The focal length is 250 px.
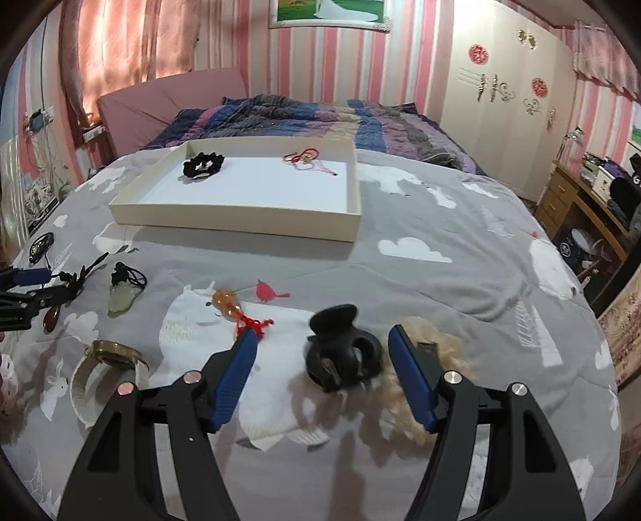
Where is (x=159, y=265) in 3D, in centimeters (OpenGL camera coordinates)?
(-16.4, -0.2, -21.1)

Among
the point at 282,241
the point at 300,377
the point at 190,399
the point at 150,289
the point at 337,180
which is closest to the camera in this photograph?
the point at 190,399

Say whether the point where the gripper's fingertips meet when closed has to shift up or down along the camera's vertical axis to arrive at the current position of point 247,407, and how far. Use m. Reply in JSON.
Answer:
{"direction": "down", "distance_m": 0.055}

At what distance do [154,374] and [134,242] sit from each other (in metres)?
0.175

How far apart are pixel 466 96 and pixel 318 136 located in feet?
5.435

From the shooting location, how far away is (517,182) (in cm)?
197.6

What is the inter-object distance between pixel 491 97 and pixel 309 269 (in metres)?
2.585

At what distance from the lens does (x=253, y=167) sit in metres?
0.370

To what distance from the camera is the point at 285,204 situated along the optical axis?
0.295 meters

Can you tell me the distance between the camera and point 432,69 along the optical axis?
6.203 ft

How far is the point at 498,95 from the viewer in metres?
1.466

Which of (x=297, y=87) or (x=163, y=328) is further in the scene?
(x=297, y=87)

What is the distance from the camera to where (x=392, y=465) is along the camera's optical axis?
4.29 inches

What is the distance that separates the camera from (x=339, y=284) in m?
0.211

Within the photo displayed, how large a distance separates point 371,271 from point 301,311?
0.076 m

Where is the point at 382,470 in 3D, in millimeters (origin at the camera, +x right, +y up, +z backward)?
(37, -125, -107)

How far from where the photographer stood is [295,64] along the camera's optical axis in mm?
2141

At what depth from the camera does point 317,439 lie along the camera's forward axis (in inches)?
4.81

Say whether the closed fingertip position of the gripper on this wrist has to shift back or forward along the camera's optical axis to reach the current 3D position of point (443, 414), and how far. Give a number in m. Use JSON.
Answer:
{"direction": "back", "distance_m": 0.070}

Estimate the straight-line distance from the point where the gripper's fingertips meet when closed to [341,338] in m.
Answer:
0.019

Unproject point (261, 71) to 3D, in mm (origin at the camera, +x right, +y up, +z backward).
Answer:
(-721, 2280, -2231)

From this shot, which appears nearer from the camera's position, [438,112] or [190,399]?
[190,399]

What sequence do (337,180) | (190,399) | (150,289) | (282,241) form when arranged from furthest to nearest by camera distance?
(337,180) → (282,241) → (150,289) → (190,399)

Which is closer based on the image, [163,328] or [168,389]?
[168,389]

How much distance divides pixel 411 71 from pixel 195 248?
2.964 metres

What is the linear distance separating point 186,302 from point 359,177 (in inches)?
11.67

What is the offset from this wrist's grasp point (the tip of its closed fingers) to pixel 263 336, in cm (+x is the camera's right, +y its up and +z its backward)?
(-4.3, -1.7, -4.1)
